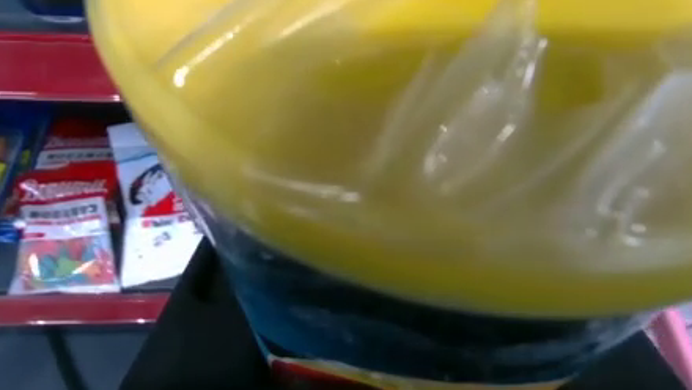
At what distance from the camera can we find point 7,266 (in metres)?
0.634

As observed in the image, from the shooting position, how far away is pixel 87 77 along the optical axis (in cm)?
30.9

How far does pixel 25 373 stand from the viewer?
0.937 meters

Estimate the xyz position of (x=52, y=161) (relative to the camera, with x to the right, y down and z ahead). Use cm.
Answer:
(-40.0, -4.6, 69.3)

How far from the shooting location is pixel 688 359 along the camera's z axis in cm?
48.8

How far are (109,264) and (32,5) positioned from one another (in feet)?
1.379

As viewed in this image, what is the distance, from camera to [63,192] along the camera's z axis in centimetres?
65.0

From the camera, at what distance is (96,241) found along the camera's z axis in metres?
0.643

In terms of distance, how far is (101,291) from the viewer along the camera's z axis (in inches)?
25.06

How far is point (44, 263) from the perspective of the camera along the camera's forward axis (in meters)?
0.632

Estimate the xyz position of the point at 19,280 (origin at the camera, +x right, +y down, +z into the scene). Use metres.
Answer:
(-0.398, 0.104, 0.627)

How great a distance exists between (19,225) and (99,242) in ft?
0.344

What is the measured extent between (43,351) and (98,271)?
1.474 feet

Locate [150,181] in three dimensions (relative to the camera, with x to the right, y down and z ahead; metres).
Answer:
(-0.256, -0.017, 0.670)

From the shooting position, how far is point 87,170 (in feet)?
2.205

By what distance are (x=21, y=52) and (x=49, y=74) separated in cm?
1.9
